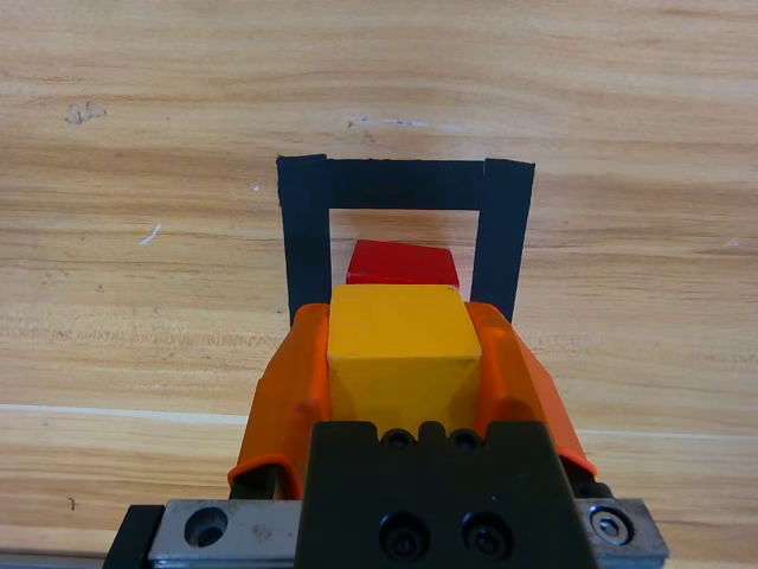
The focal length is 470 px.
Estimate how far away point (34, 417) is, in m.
0.247
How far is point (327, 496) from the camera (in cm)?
7.0
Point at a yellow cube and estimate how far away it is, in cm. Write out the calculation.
Position in the image: (404, 350)
Edges: (328, 360), (480, 360)
Span in pixels = 480 - 328 = 152 px
Physical span: about 3.8 cm
Distance from the camera = focal length * physical span / span in pixels = 470 * 3.8 / 152 = 11.8 cm
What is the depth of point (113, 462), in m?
0.257
